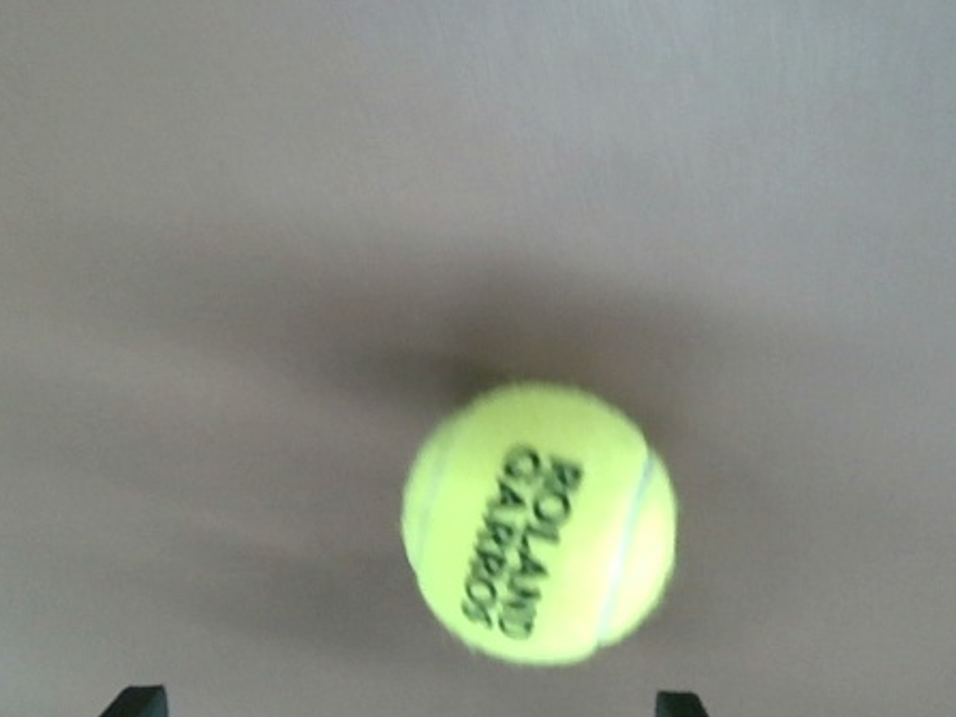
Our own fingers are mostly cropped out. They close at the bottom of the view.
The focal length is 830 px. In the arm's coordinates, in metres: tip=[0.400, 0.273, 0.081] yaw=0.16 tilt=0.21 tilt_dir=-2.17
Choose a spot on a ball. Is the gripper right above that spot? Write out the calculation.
Ball: at (540, 523)
Spot straight below the gripper: (449, 618)
Gap right in the picture ≈ 0.021 m
Gap up in the picture ≈ 0.026 m
Picture right, in the arm's axes = (cos(yaw), sin(yaw)) = (cos(0.16), sin(0.16)) = (0.987, 0.159)
Picture up, in the arm's axes = (-sin(yaw), cos(yaw)) = (-0.159, 0.987)
Move = gap right × picture right + gap up × picture up = 0.021 × (0.987, 0.159) + 0.026 × (-0.159, 0.987) = (0.017, 0.029) m
New position = tip + move = (0.400, 0.273) + (0.017, 0.029) = (0.417, 0.302) m
Distance to move = √(0.017² + 0.029²) = 0.034 m
Lined up (within 0.02 m)? 0.034 ≥ 0.02, so no
